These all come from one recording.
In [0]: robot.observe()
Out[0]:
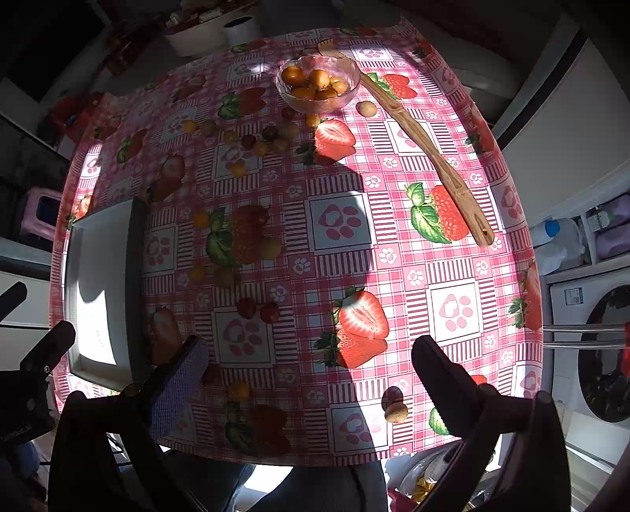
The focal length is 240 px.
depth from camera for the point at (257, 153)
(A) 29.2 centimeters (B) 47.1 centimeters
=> A
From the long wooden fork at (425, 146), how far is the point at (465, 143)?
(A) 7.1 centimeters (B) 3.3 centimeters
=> A
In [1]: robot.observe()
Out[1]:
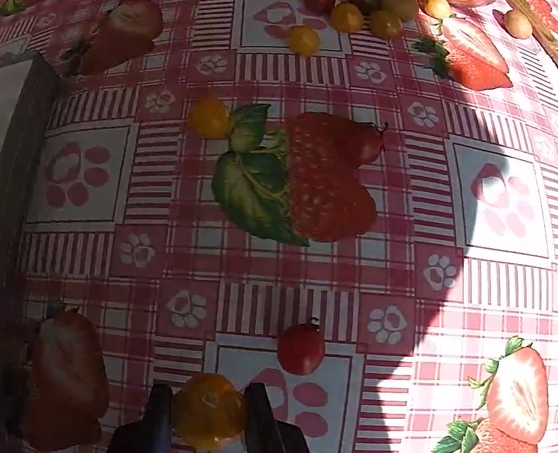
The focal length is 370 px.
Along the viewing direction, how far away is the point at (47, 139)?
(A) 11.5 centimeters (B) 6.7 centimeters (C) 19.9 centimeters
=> C
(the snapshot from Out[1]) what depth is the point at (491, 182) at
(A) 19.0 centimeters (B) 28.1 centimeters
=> A
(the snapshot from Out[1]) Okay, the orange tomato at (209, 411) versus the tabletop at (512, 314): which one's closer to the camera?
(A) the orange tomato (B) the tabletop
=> A
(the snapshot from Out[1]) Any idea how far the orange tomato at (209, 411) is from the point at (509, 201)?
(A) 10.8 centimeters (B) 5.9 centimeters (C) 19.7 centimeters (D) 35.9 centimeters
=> C
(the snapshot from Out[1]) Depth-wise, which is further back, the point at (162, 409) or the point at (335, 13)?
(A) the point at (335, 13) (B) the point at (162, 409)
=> A
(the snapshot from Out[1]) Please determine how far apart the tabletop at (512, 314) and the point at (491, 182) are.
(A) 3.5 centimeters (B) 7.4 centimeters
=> B
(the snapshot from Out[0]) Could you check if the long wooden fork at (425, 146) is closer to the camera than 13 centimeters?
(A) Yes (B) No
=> B
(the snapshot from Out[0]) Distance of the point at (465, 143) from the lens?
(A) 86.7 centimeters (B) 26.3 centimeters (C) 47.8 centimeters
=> B
